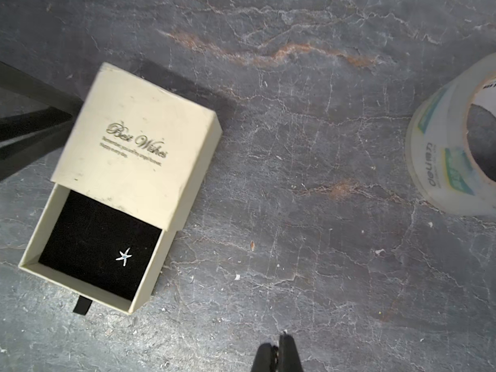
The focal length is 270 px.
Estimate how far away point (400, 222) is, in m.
0.22
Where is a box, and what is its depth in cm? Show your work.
Position in the image: (142, 141)
Opposite edges: (78, 293), (165, 90)
Size in the image = sqrt((165 - 78)**2 + (293 - 90)**2) = 221 px
Real size ~ 13.9 cm
Depth = focal length * real size / size in the image = 270 * 13.9 / 221 = 17.0 cm
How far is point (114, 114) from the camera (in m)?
0.17
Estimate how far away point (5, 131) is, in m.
0.15
